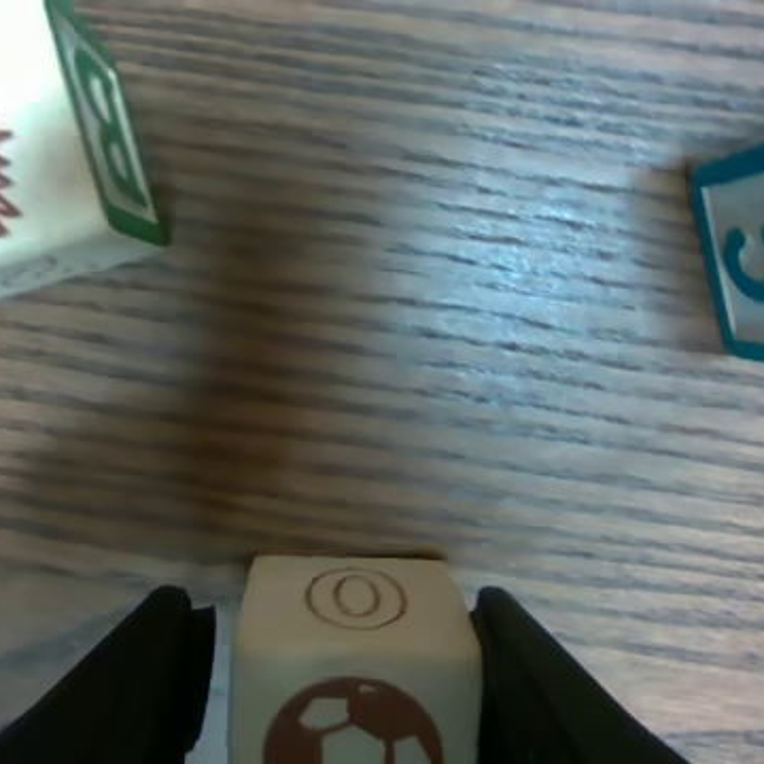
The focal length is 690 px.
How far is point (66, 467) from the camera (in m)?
0.11
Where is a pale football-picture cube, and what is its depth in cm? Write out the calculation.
Position in the image: (357, 654)
Edges: (234, 660), (480, 660)
Apparent size = 480 - 234 = 246 px
Real size ≈ 2.8 cm
Depth = focal length · real size / apparent size = 690 · 2.8 / 246 = 7.9 cm
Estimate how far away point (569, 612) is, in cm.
11.0
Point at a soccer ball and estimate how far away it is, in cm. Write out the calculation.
Position in the image: (351, 722)
Edges: (274, 720), (431, 720)
Apparent size = 431 - 274 = 157 px
Real size ≈ 1.8 cm
Depth = focal length · real size / apparent size = 690 · 1.8 / 157 = 7.9 cm
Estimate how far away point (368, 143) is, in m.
0.10
